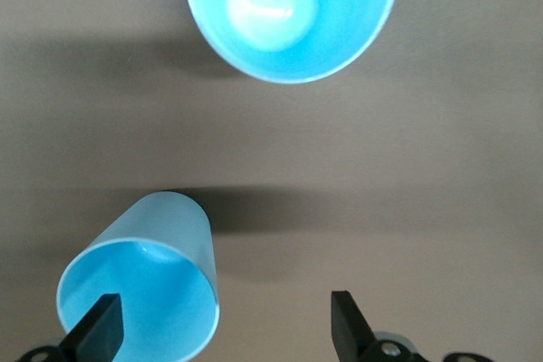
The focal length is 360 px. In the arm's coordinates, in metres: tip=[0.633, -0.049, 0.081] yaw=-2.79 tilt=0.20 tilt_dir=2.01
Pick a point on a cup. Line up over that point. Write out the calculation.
Cup: at (288, 13)
Where the gripper would land: (232, 213)
Gap right in the picture ≈ 0.037 m
Gap up in the picture ≈ 0.129 m
Picture right, in the arm's axes = (cos(yaw), sin(yaw)) = (cos(-2.79), sin(-2.79)) = (-0.939, -0.344)
Picture up, in the arm's axes = (-sin(yaw), cos(yaw)) = (0.344, -0.939)
Move = gap right * picture right + gap up * picture up = 0.037 * (-0.939, -0.344) + 0.129 * (0.344, -0.939) = (0.010, -0.134) m
New position = tip + move = (0.633, -0.049) + (0.010, -0.134) = (0.643, -0.183) m
Distance to move = sqrt(0.010^2 + (-0.134)^2) = 0.134 m
Lined up before moving (within 0.02 m)? 0.134 >= 0.02, so no
